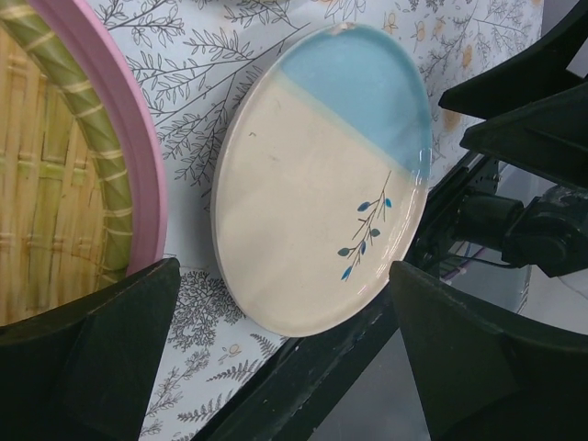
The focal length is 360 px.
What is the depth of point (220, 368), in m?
0.26
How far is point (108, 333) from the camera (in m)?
0.09
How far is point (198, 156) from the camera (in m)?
0.20
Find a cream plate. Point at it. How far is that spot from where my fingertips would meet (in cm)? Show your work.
Where the fingertips would meet: at (283, 267), depth ≈ 14.9 cm
Cream plate: at (319, 190), depth ≈ 23.3 cm
Ahead = object depth − fingertip depth = 23.3 − 14.9 = 8.4 cm
Right of the fingertips ≈ 2.2 cm
Down from the fingertips ≈ -3.9 cm
Straight-line distance = √(ahead² + right² + down²) = √(8.4² + 2.2² + (-3.9)²) = 9.5 cm
